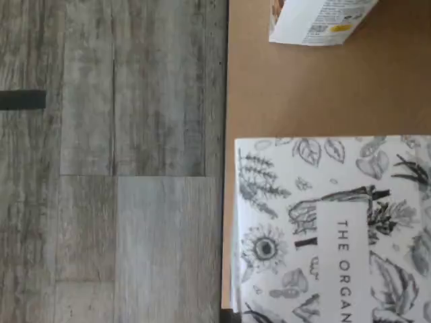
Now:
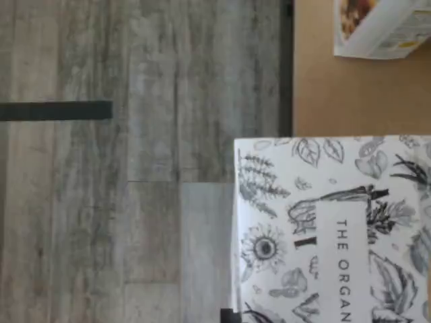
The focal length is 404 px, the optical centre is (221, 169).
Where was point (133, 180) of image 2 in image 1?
[66, 174]
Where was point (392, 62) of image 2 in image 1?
[330, 49]
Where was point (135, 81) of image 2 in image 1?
[70, 69]
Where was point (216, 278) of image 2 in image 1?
[153, 277]
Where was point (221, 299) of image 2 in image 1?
[158, 298]
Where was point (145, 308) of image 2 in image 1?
[77, 308]
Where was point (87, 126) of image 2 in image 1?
[19, 116]
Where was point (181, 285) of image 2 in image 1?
[116, 284]
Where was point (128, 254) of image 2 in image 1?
[60, 251]
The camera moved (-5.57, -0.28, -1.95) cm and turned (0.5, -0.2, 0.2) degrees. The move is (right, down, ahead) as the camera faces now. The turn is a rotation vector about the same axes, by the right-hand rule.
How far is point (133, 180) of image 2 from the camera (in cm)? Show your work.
Match in image 1: (66, 174)
Lens distortion: small
With the camera's turn undone = (66, 174) rotated by (-0.5, 0.2, -0.2) degrees = (68, 178)
Disparity in x = 68 - 133 = -65 px
Pixels from centre = 68 - 221 = -153 px
Depth = (focal length * move right - pixels from centre * move ahead) / disparity = (404 * (-5.57) - (-153) * (-1.95)) / (-65) = (-2250.28 - 298.35) / (-65) = -2548.63 / (-65) = 39.2 cm
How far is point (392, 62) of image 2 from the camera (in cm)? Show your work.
Match in image 1: (330, 49)
Lens distortion: small
With the camera's turn undone = (330, 49) rotated by (-0.5, 0.2, -0.2) degrees = (331, 52)
Disparity in x = 331 - 392 = -61 px
Pixels from centre = 331 - 221 = 110 px
Depth = (focal length * move right - pixels from centre * move ahead) / disparity = (404 * (-5.57) - 110 * (-1.95)) / (-61) = (-2250.28 - (-214.5)) / (-61) = -2035.78 / (-61) = 33.4 cm
